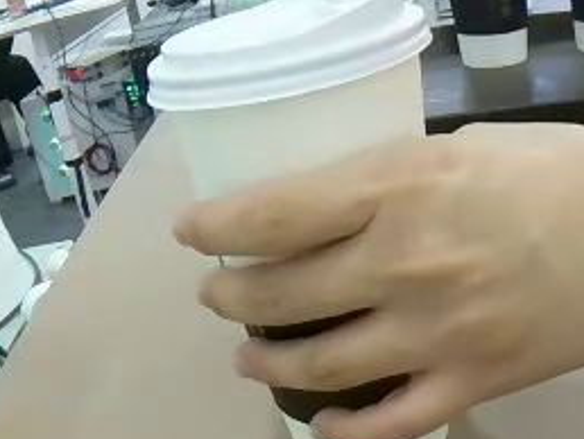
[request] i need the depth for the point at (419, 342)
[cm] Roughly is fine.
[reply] 23
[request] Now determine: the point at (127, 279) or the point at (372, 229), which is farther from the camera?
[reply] point at (127, 279)
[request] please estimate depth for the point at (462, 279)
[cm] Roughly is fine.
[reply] 22
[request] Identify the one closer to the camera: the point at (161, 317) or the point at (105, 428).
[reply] point at (105, 428)
